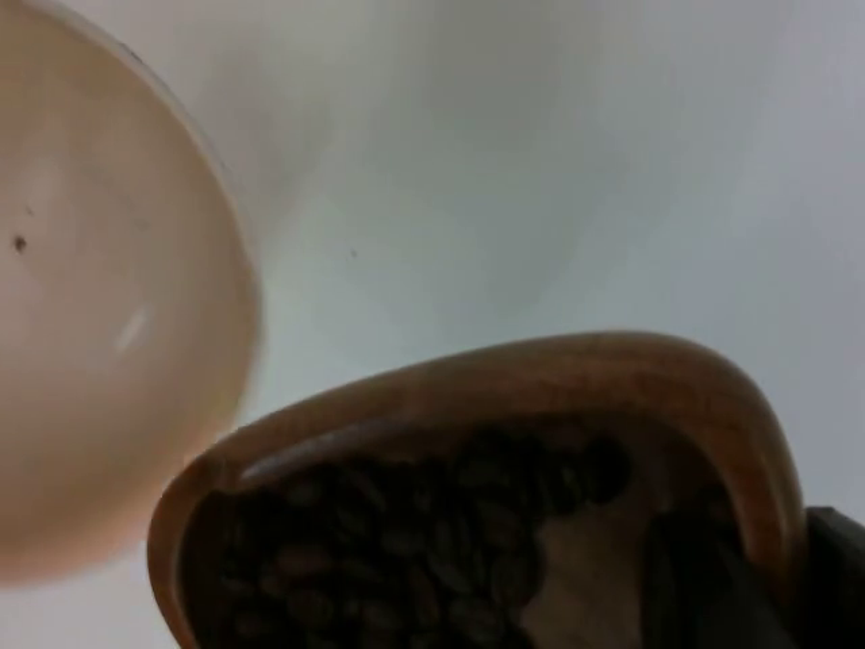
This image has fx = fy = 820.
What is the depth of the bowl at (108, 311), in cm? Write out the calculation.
Real span: about 19.7 cm
Opposite edges: (131, 56), (131, 542)
Span in the image = 542 - 56 = 486 px
Distance from the camera = focal length * real span / span in the image = 820 * 19.7 / 486 = 33.2 cm
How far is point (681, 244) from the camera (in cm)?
34.5
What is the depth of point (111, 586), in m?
0.346
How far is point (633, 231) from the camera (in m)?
0.343
